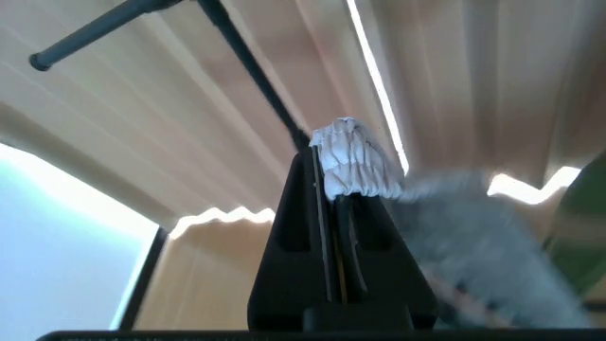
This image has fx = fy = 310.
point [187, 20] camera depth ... 61.7 centimeters
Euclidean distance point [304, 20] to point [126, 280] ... 152.2 centimeters
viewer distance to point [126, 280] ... 150.9 centimeters
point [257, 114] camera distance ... 82.3 centimeters
